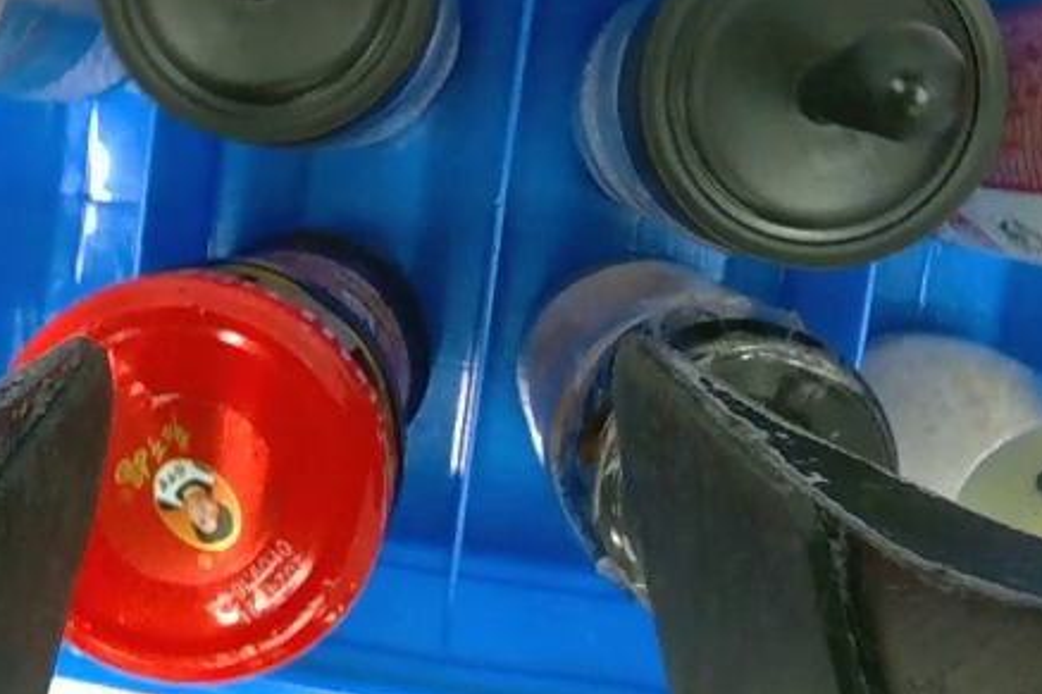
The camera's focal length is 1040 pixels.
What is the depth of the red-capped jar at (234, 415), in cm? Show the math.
Actual size ≈ 6.4 cm
Endpoints: (208, 266), (278, 666)
Size in pixels = √((278 − 208)² + (666 − 266)²) = 406 px
Depth = focal length × actual size ÷ size in pixels = 1040 × 6.4 ÷ 406 = 16.4 cm
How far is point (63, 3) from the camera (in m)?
0.23
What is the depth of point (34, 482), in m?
0.11
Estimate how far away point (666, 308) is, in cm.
20.8
